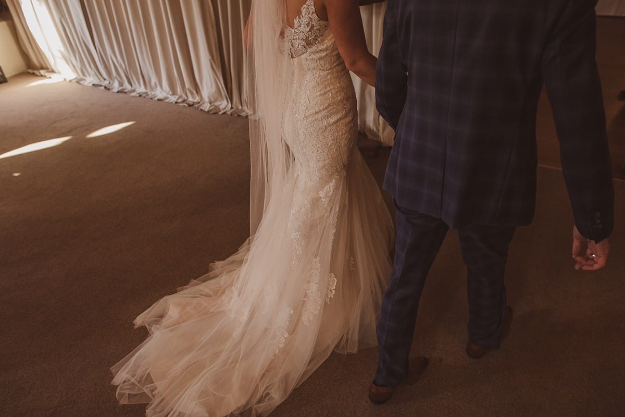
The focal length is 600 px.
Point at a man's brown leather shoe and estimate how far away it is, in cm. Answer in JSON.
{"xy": [409, 380], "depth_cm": 212.9}
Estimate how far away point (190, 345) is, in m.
2.24
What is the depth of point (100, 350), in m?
2.35
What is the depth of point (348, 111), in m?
2.14
